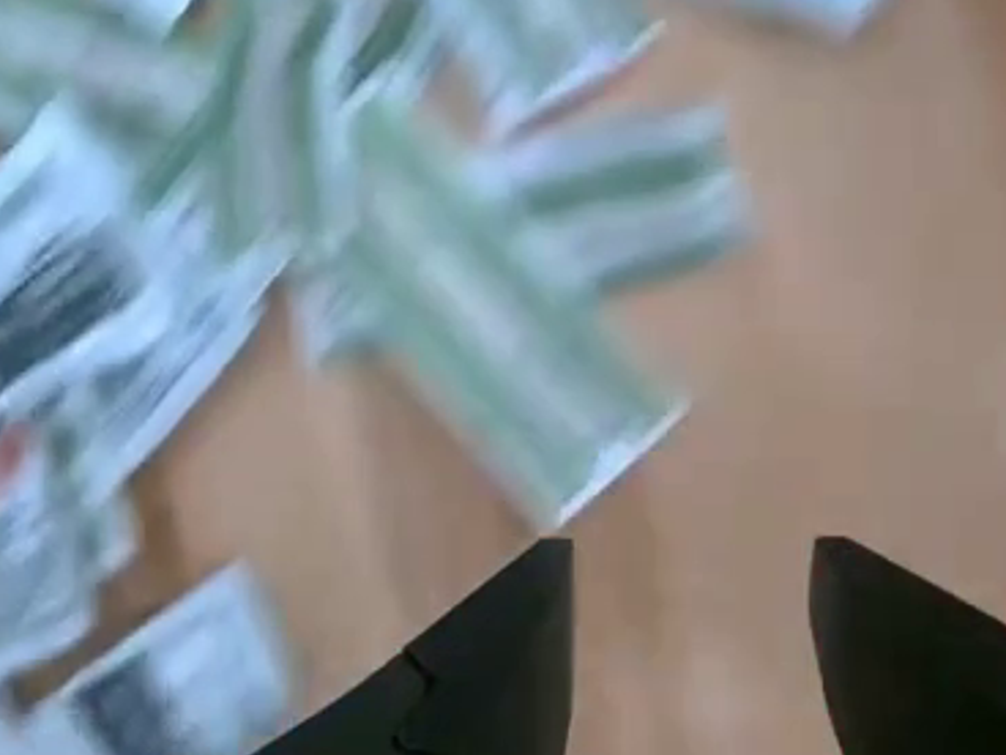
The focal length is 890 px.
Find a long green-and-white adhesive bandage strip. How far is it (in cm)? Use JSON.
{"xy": [515, 365], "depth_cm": 17.3}
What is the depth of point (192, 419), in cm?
18.5
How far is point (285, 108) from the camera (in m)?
0.181
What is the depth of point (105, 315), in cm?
18.2
